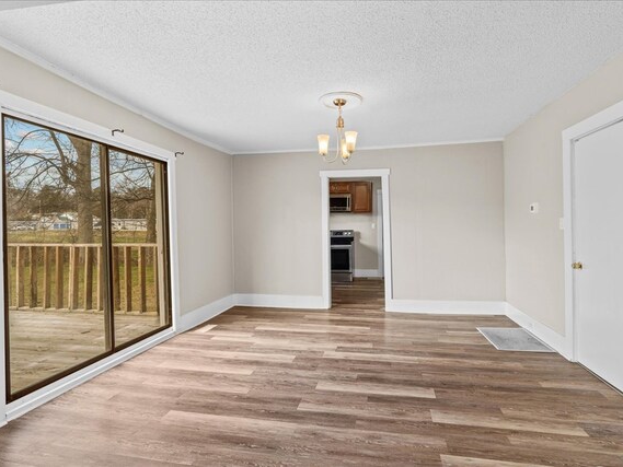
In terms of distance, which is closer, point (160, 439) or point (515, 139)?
point (160, 439)

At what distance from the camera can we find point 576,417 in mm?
2116

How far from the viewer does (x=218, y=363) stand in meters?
3.19

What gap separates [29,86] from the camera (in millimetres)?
2443

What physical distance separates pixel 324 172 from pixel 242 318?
2.39 metres

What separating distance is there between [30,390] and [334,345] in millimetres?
2459

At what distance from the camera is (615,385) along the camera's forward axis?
8.03 feet

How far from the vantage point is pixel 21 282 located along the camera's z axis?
2571 mm

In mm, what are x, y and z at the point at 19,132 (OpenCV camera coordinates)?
(-2000, -691, 2466)

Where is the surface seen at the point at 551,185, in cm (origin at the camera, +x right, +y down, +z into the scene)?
(234, -47, 328)

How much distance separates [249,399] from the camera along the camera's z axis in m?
2.50

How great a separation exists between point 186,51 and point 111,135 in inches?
50.6

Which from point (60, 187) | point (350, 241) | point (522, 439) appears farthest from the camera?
point (350, 241)

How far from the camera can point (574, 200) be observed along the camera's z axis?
114 inches

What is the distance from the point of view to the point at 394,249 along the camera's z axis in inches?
195

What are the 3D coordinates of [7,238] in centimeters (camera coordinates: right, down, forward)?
(-197, 4, 234)

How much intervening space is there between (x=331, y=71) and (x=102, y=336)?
3017mm

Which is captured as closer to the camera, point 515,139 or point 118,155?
point 118,155

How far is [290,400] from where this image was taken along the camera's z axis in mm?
2462

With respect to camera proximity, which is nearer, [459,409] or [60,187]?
[459,409]

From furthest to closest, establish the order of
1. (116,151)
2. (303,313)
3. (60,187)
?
(303,313) → (116,151) → (60,187)

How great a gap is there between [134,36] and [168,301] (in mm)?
2778

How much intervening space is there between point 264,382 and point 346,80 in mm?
2484
